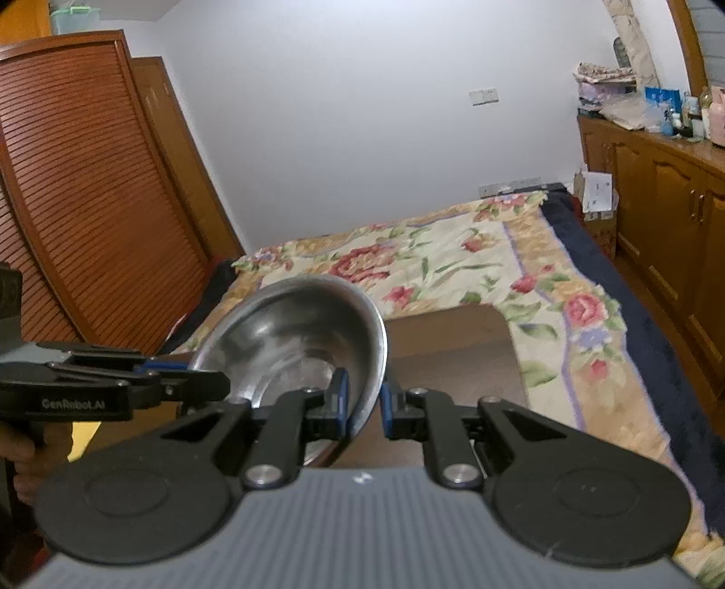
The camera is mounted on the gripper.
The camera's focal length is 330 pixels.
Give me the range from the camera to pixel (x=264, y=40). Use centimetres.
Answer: 162
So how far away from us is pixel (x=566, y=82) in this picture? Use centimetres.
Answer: 145
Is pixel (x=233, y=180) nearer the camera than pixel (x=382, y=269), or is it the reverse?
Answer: pixel (x=382, y=269)
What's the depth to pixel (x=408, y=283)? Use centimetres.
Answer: 105
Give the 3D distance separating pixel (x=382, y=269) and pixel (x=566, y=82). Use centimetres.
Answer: 171
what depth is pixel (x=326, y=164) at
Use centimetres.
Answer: 208
